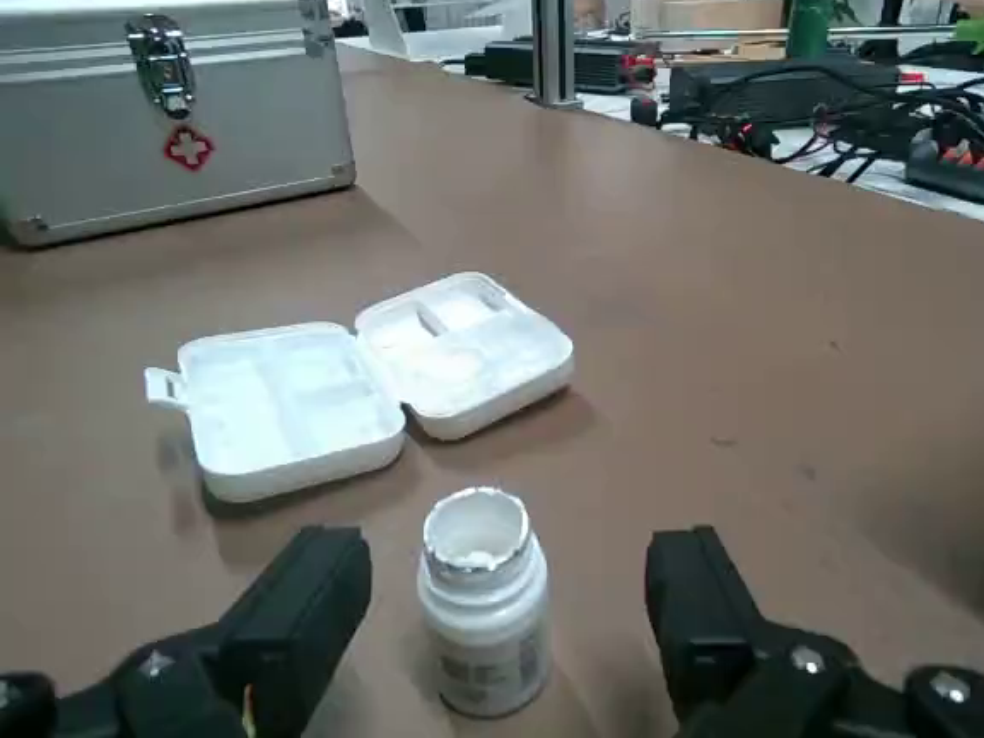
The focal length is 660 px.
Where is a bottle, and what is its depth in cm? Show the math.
Position in the image: (484, 566)
Edge pixels: (424, 615), (546, 589)
Apparent size = sqrt((546 - 424)**2 + (615 - 589)**2) = 125 px
Actual size ~ 3.0 cm
Distance = focal length * actual size / apparent size = 660 * 3.0 / 125 = 15.8 cm
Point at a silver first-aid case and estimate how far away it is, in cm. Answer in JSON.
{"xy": [161, 105], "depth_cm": 46.3}
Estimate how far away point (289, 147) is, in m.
0.525
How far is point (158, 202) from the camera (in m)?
0.491
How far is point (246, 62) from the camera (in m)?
0.483
